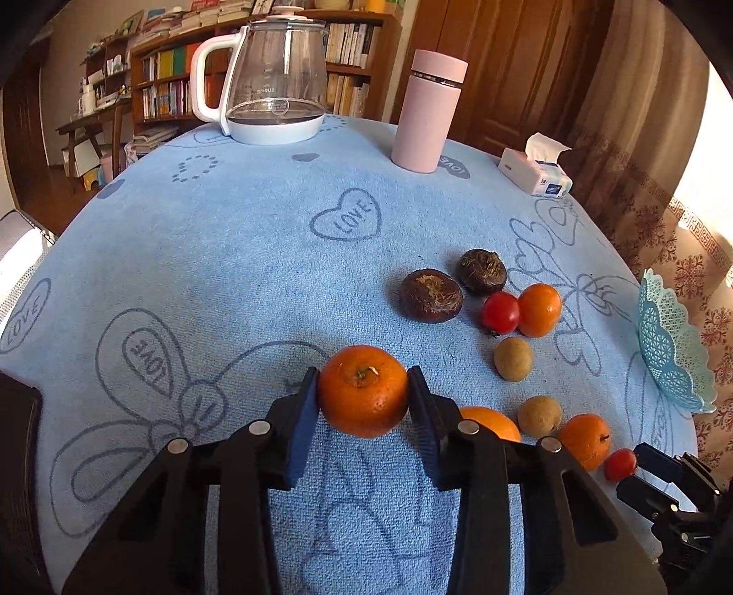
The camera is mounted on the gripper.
1. Going by depth from the camera, is point x=336, y=290 the nearer one relative to point x=504, y=420? Yes or no?
No
2. Which object has the greater depth, point x=325, y=92 or point x=437, y=239?
Point x=325, y=92
3. What's nearer the camera in this picture, point x=569, y=382 or point x=147, y=387?
Point x=147, y=387
4. Checking: how far is point x=254, y=318 from my camera right now?
About 15.3 cm
